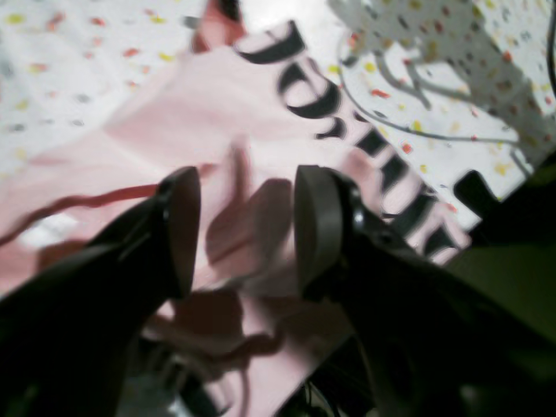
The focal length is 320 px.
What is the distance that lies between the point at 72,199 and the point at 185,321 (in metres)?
0.11

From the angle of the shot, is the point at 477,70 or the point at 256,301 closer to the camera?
the point at 256,301

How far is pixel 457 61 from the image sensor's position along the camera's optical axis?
0.30 m

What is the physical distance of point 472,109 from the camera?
289 millimetres

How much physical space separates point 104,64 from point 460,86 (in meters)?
0.30

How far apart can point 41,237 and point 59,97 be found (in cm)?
9.8

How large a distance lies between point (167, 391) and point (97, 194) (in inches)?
5.17

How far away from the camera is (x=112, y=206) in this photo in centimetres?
19.9

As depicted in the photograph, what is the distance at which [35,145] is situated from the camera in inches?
7.76

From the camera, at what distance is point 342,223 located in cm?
8.4

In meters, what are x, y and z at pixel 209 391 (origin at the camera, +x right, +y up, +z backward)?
(-0.042, -0.112, -0.188)

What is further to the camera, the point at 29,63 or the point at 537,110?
the point at 537,110

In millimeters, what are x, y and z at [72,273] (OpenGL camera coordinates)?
(-42, -13, -60)

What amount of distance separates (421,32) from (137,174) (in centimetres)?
27.5

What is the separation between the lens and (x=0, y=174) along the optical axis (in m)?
0.19

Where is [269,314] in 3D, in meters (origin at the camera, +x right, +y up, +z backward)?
(-0.006, -0.069, -0.204)

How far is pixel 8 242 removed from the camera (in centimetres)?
18.1

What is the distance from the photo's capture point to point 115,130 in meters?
0.21

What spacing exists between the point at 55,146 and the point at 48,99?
0.04m

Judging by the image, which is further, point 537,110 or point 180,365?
point 537,110

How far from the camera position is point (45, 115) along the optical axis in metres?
0.20
